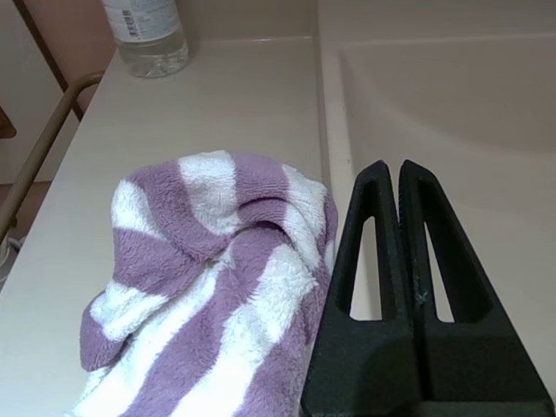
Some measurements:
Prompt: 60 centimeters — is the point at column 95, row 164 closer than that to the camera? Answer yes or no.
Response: Yes.

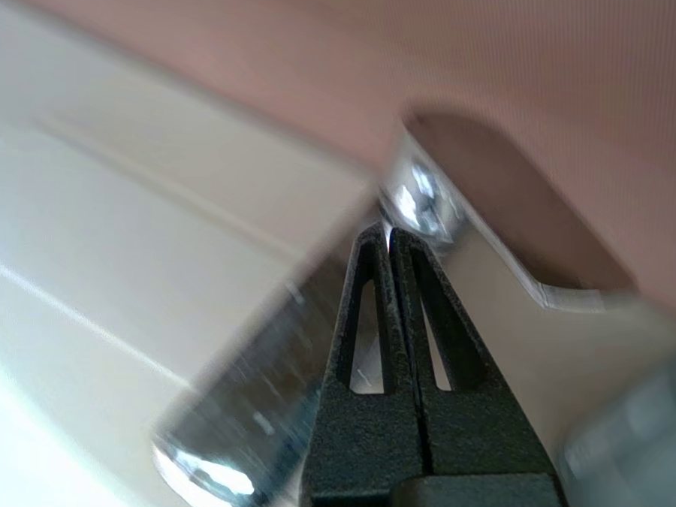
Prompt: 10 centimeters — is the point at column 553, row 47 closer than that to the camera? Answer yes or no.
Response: No.

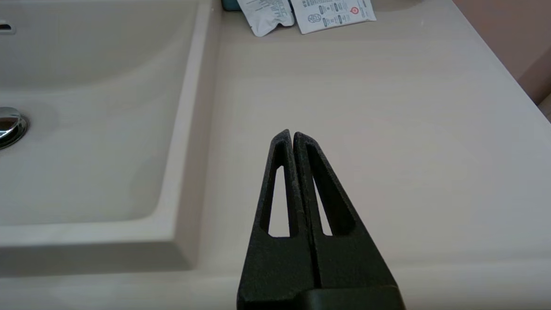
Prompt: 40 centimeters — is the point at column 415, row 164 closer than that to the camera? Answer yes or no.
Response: Yes.

